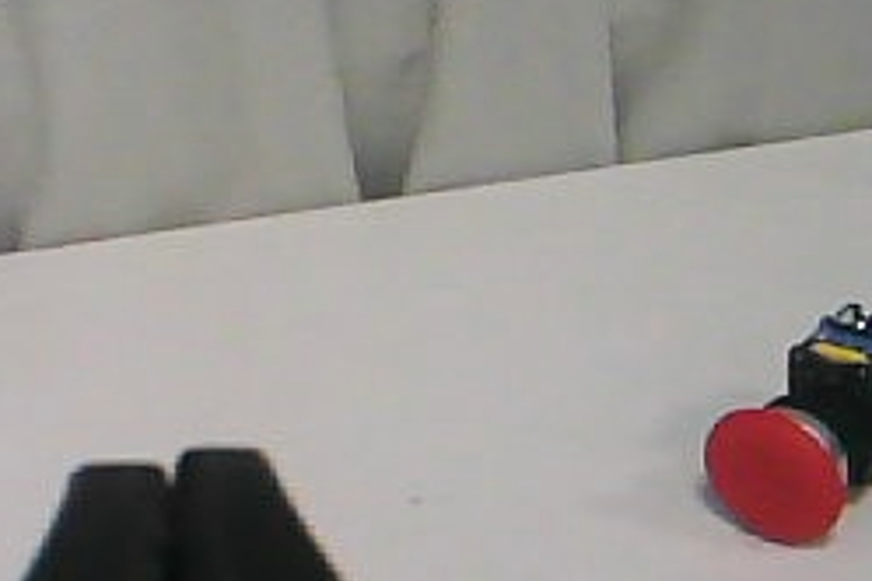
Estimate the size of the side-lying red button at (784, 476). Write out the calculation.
Physical size ≈ 3.6 cm
Opposite edges: (705, 476), (845, 476)
Apparent size = 845 − 705 = 140 px
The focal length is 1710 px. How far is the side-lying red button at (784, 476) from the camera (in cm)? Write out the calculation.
Depth = focal length × physical size / apparent size = 1710 × 3.6 / 140 = 44.0 cm
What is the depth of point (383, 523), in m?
0.492
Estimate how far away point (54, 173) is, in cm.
67.2
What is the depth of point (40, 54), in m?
0.652
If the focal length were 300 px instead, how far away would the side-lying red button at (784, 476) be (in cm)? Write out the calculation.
Depth = focal length × physical size / apparent size = 300 × 3.6 / 140 = 7.7 cm
